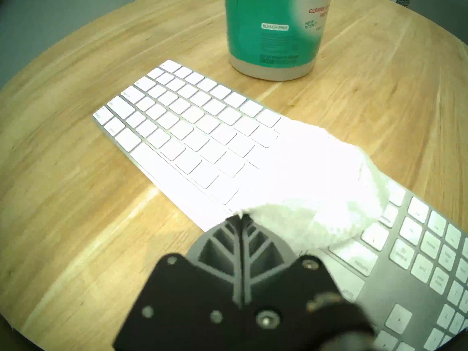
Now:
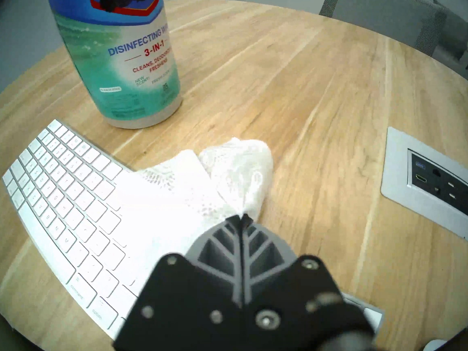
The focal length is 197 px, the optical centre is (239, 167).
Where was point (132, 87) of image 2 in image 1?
[299, 29]
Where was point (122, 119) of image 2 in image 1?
[267, 66]
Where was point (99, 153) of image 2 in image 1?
[246, 98]
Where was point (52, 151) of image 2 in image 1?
[176, 91]
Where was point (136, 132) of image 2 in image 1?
[275, 84]
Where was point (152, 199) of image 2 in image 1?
[331, 151]
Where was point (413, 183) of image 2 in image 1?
out of view
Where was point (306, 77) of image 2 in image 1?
[420, 60]
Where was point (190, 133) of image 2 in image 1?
[336, 92]
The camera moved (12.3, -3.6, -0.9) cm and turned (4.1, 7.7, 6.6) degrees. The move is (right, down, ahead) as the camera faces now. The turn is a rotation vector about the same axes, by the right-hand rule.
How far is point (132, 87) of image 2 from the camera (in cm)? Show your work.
Same point in image 1: (299, 29)
Lens distortion: too large to triangulate
Depth ~ 18.5 cm
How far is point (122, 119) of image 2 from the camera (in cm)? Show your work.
Same point in image 1: (267, 66)
Lens distortion: too large to triangulate
Depth ~ 21.3 cm
